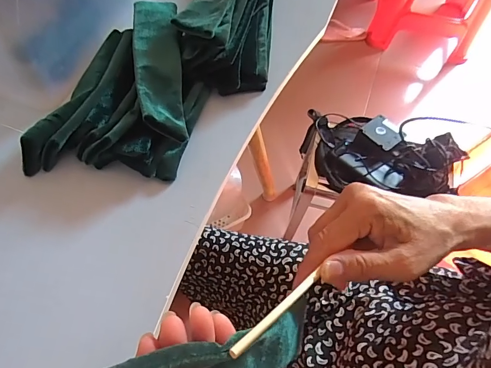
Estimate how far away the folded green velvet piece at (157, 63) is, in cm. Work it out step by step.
Edge pixels: (152, 1), (165, 136)
Actual size ≈ 12.9 cm
Apparent size = √((165 - 152)² + (136 - 1)²) = 136 px
Focal length ≈ 360 px
Depth = focal length · actual size / apparent size = 360 · 12.9 / 136 = 34.1 cm
